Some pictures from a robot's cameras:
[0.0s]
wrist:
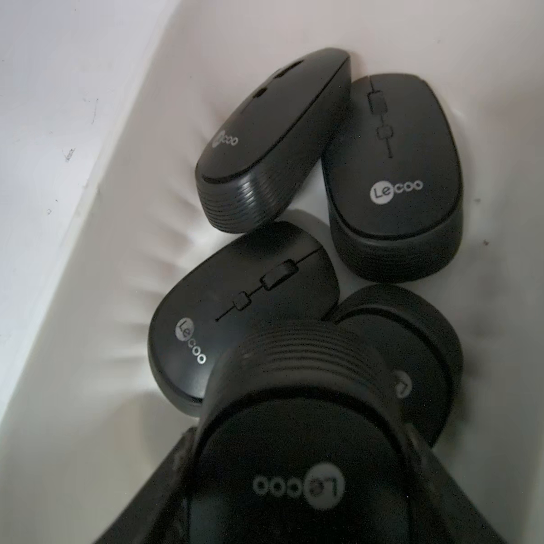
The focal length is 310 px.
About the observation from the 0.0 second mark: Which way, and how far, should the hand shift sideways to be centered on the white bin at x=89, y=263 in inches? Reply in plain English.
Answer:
Roughly 3.2 inches left.
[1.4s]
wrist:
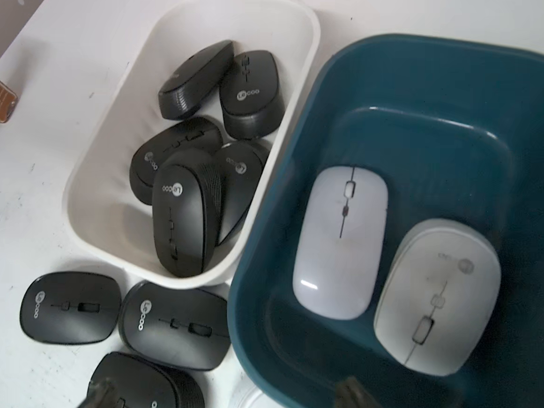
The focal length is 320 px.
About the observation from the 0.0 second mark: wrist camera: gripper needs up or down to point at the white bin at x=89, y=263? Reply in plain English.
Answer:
Head up to aim at the white bin at x=89, y=263.
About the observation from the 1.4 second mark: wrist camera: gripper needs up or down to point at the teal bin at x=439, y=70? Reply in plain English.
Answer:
Move up in the image.
